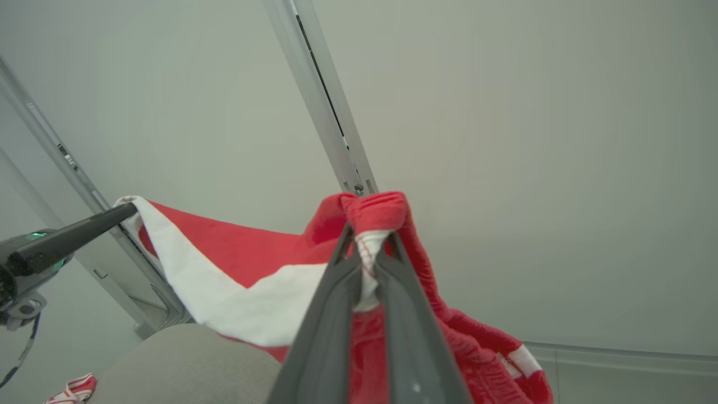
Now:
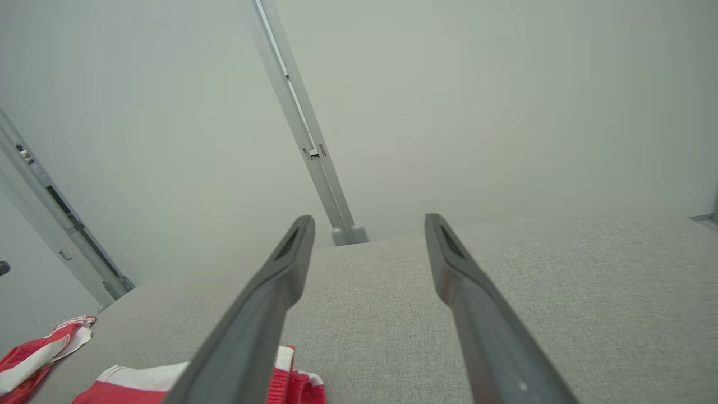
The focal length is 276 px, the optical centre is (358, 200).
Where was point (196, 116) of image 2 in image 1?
[217, 136]
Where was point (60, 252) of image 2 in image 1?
[95, 270]
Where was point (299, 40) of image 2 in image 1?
[339, 38]
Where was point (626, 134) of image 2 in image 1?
out of view
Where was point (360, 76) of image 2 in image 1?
[431, 94]
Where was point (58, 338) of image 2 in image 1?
out of view
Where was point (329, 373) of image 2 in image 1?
out of view
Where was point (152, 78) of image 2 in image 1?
[168, 88]
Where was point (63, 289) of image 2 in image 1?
[97, 308]
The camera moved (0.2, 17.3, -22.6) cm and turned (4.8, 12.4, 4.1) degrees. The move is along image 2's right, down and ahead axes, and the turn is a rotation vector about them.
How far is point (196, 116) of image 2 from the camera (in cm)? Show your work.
Same point in image 1: (217, 136)
Lens distortion: small
Corrected for the turn = (217, 136) rotated by (-4.8, -12.4, -4.1) degrees = (130, 166)
Disparity in x = 130 - 196 = -66 px
Pixels from centre = 130 - 358 = -228 px
Depth = (focal length * move right - pixels from centre * move ahead) / disparity = (276 * 0.2 - (-228) * (-22.6)) / (-66) = (55.2 - 5152.8) / (-66) = -5097.6 / (-66) = 77.2 cm
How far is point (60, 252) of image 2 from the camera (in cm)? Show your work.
Same point in image 1: (95, 270)
Lens distortion: too large to triangulate
Estimated depth: about 82.6 cm
